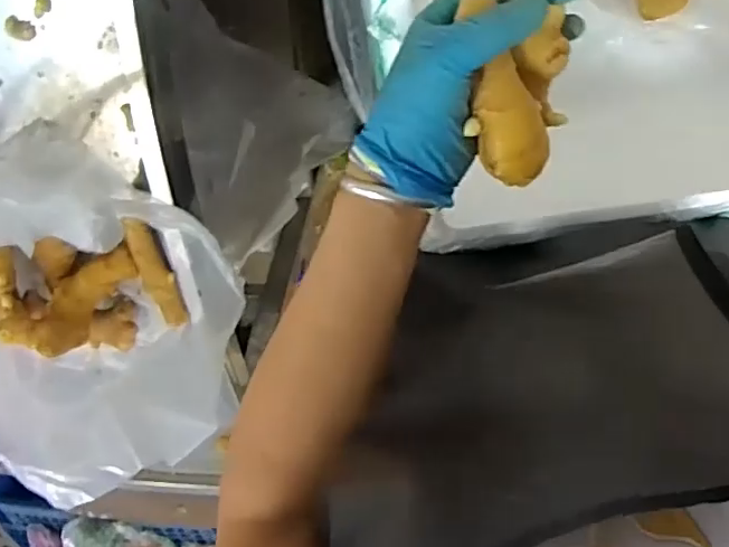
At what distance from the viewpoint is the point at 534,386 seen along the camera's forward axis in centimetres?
27.5

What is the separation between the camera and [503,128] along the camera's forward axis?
0.36m

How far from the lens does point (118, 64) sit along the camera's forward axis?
1.738 ft

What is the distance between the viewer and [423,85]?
0.34m

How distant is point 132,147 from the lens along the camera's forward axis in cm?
56.3

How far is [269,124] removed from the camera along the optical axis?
0.88 m
